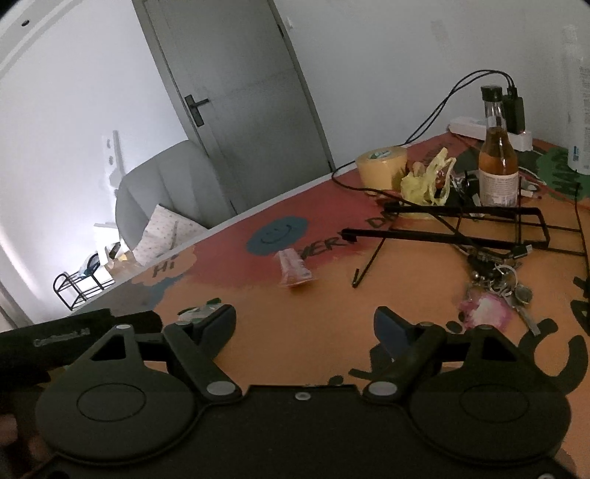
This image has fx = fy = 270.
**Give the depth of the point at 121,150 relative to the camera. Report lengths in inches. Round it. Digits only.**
60

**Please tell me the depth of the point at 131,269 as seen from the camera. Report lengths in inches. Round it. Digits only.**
62

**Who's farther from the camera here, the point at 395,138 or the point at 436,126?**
point at 395,138

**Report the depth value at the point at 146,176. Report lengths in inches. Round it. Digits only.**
38

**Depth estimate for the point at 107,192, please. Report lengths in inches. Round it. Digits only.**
62

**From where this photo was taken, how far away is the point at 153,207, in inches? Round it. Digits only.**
38

